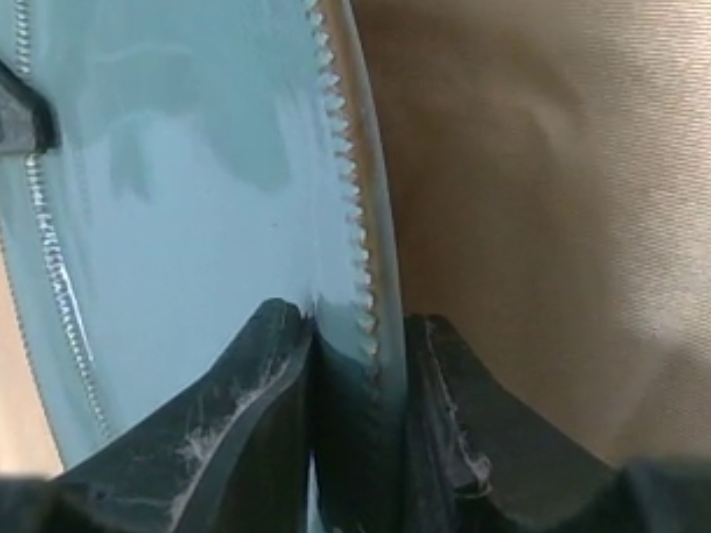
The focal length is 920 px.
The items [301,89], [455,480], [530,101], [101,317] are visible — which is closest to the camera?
[455,480]

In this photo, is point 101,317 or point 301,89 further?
point 101,317

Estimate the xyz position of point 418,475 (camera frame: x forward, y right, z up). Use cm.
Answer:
(8.0, 0.5, -1.8)

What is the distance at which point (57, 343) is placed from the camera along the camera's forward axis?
10.79 inches

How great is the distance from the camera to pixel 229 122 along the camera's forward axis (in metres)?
0.179

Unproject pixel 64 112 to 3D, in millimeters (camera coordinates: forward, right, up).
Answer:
(252, -80, 43)

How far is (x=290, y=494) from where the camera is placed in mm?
75

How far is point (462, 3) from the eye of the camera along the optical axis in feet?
0.469

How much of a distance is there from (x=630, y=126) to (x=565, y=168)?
0.013 meters

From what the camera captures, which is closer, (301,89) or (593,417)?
(301,89)

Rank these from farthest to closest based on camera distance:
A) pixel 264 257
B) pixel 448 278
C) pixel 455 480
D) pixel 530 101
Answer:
1. pixel 264 257
2. pixel 448 278
3. pixel 530 101
4. pixel 455 480

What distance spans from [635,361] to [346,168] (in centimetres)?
5.2

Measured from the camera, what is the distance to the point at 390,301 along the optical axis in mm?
110

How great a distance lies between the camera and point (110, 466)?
8.2 cm

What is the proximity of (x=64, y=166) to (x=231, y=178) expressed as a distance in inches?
3.76

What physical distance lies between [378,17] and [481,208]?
0.040m

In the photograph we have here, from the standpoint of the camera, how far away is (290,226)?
167 mm

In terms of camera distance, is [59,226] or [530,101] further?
[59,226]

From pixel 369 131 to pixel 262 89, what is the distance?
62 mm

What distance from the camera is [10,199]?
28.5 cm

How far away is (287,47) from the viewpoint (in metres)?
0.115

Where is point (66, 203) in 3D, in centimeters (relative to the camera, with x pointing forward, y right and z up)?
(26.2, -8.2, 1.8)

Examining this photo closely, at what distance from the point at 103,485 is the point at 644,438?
0.269 ft
